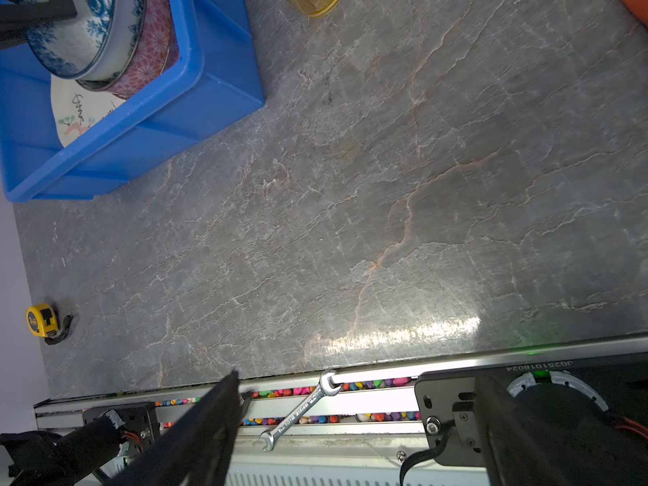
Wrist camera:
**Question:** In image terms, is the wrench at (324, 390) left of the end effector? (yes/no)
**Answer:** Yes.

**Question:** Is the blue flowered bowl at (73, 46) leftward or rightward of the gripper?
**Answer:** Left.

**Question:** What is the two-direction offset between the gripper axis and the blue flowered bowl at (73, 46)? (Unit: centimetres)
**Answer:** Left: 22.3 cm, up: 11.5 cm.

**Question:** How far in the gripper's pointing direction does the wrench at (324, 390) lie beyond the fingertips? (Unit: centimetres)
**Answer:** 12.3 cm.

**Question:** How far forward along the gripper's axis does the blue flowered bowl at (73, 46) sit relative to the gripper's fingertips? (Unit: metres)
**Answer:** 0.198 m.

